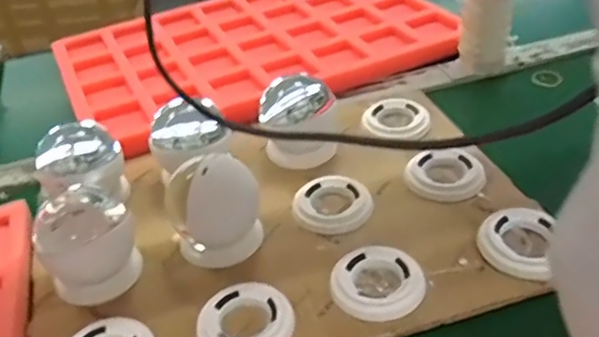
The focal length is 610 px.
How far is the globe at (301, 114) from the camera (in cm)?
58.8
